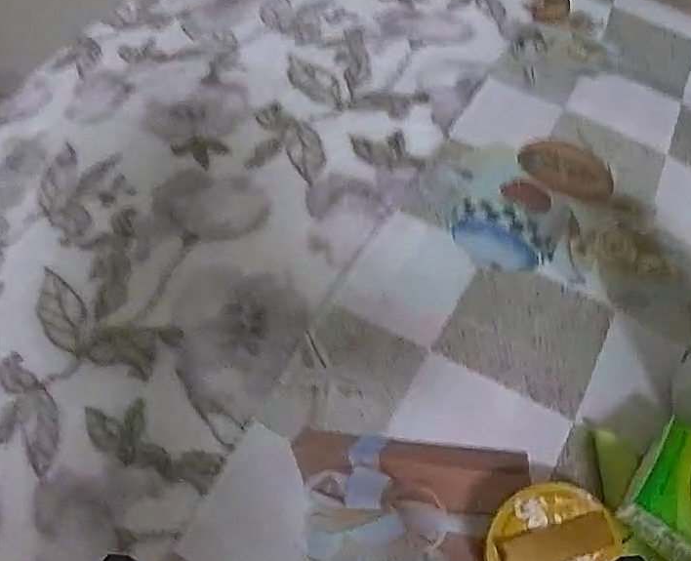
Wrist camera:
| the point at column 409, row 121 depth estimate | 0.33 m |
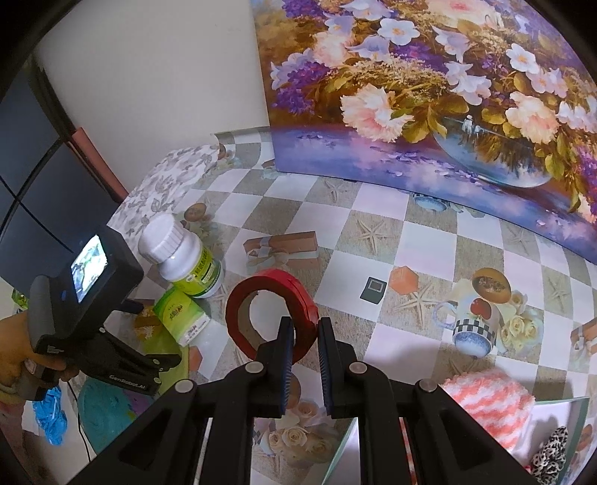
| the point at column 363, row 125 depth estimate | 0.24 m |
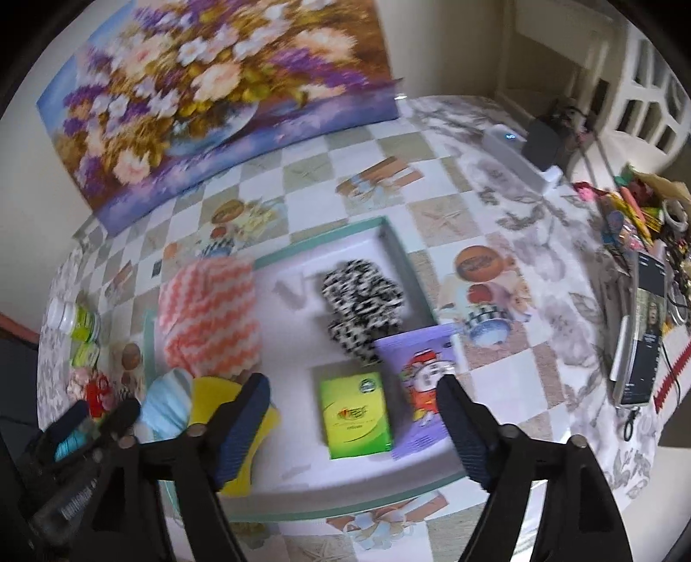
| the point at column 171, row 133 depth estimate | 0.27 m |
